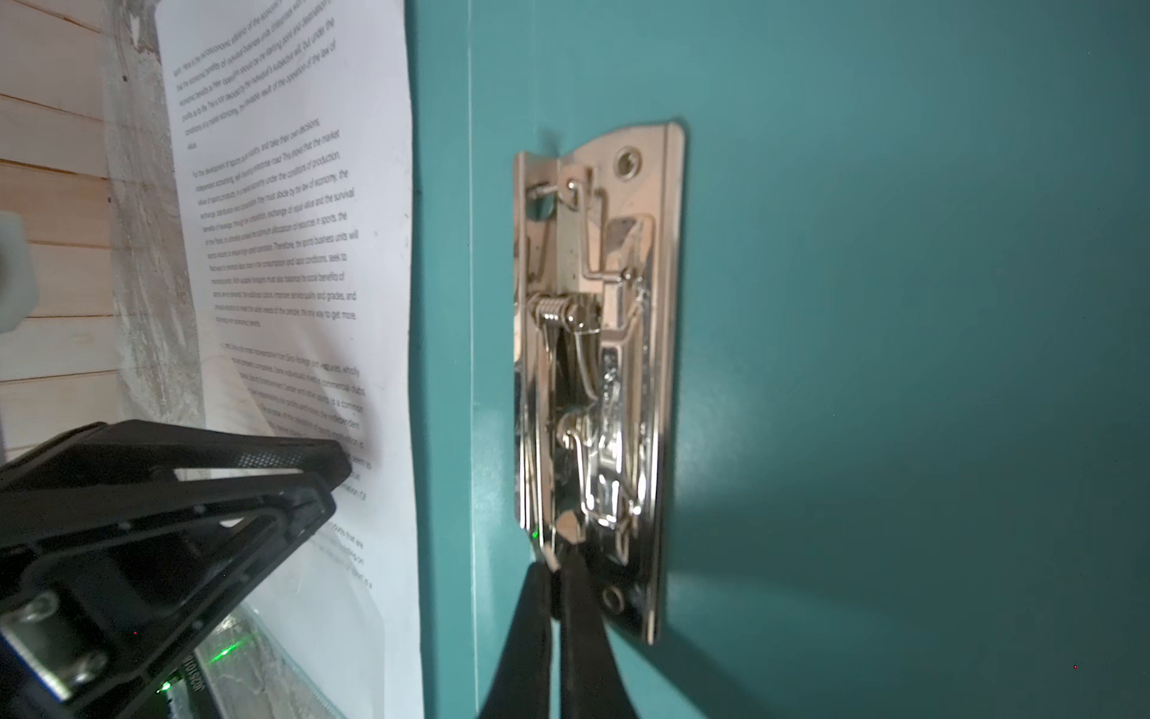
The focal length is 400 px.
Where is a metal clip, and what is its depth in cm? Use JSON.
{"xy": [596, 201], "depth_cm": 8.4}
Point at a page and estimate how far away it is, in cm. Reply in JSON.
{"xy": [285, 76], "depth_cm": 15.7}
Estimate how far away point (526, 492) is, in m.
0.10
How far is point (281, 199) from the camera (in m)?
0.17
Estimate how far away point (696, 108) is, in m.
0.07
